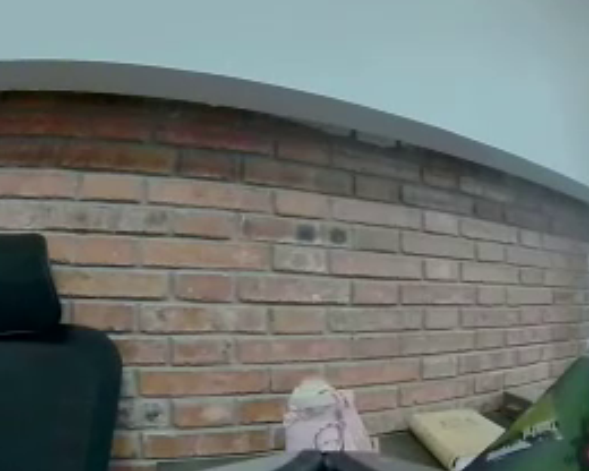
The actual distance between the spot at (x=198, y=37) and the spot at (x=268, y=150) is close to 9.8 in.
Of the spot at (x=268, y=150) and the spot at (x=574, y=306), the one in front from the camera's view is the spot at (x=268, y=150).
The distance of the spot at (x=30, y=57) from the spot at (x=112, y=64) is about 5.4 in.
